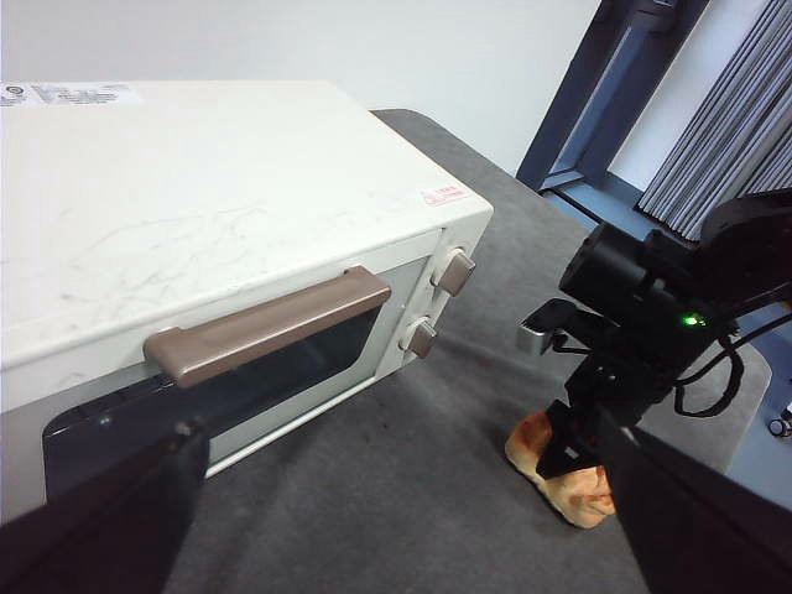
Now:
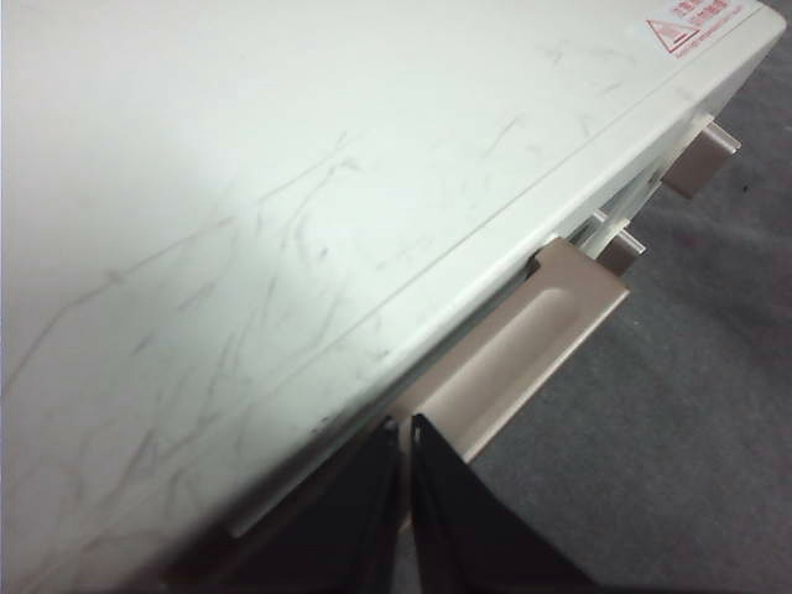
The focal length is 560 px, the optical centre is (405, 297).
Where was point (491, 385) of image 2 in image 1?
[314, 305]
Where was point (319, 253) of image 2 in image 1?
[241, 236]
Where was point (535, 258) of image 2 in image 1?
[348, 270]
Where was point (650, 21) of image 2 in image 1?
[422, 192]
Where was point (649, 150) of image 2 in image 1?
[412, 241]
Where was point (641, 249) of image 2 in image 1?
[433, 334]
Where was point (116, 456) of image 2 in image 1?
[141, 276]
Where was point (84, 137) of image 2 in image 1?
[135, 175]
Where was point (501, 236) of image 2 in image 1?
[328, 248]
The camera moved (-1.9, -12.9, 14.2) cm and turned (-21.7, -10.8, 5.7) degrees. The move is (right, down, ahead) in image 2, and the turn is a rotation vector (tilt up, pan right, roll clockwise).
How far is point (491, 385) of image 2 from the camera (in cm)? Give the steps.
Same point in image 1: (314, 305)
Lens distortion: small
Without the rotation = (314, 305) rotated by (21.7, 10.8, -5.7) degrees = (409, 89)
Parallax in y = 89 - 385 = -296 px
Pixels from centre = 89 - 297 = -208 px
Depth = (focal length * move down - pixels from centre * move ahead) / parallax = (560 * (-12.9) - (-208) * 14.2) / (-296) = (-7224 - (-2953.6)) / (-296) = -4270.4 / (-296) = 14.4 cm
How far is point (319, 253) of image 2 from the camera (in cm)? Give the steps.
Same point in image 1: (241, 236)
Lens distortion: small
Without the rotation = (241, 236) rotated by (21.7, 10.8, -5.7) degrees = (323, 21)
Parallax in y = 21 - 253 = -232 px
Pixels from centre = 21 - 297 = -276 px
Depth = (focal length * move down - pixels from centre * move ahead) / parallax = (560 * (-12.9) - (-276) * 14.2) / (-232) = (-7224 - (-3919.2)) / (-232) = -3304.8 / (-232) = 14.2 cm
